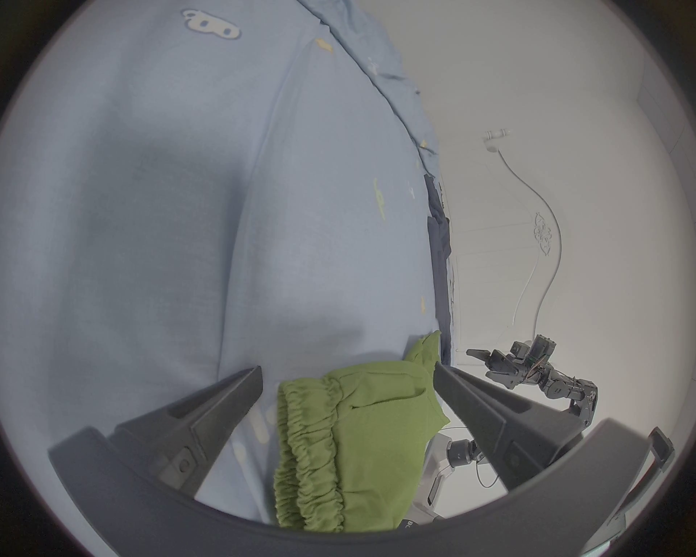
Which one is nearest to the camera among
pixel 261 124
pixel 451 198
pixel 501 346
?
pixel 261 124

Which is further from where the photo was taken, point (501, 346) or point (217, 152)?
point (501, 346)

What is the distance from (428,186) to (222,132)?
0.672 metres

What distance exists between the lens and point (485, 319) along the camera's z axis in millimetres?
845

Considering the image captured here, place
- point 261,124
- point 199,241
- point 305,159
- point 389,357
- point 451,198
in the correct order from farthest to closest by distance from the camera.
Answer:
point 451,198 > point 389,357 > point 305,159 > point 261,124 > point 199,241

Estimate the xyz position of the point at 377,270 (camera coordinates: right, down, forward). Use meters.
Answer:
(0.031, -0.009, 0.188)

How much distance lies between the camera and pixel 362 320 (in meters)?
0.155

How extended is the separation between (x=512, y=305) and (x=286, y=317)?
1113mm

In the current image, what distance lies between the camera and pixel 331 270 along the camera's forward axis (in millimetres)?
126

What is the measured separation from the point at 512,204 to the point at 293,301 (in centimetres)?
122.6

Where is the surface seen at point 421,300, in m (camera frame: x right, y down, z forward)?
(0.139, 0.040, 0.340)

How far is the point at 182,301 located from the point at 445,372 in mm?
116

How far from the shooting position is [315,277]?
114 mm

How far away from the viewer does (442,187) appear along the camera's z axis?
40.32 inches

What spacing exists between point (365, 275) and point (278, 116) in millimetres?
138

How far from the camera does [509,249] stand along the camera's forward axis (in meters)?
0.790

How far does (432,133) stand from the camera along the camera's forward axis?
1.859 ft

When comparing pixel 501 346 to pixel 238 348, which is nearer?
pixel 238 348

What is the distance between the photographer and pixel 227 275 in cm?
6.9

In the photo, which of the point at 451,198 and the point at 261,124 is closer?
the point at 261,124

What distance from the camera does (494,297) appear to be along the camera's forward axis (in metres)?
0.825

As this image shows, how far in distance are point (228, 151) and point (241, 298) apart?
0.070 meters

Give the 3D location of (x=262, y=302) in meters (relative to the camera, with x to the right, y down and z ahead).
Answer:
(-0.039, 0.011, 0.082)
